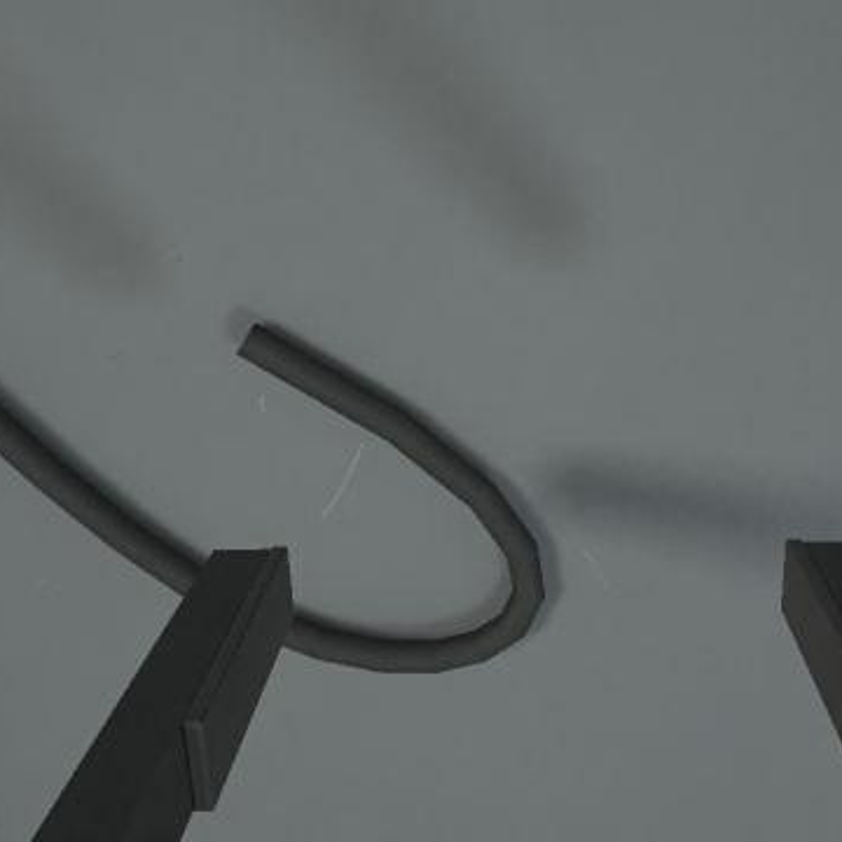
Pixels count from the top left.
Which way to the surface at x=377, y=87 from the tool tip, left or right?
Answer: left
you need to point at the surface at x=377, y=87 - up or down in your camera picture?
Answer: up
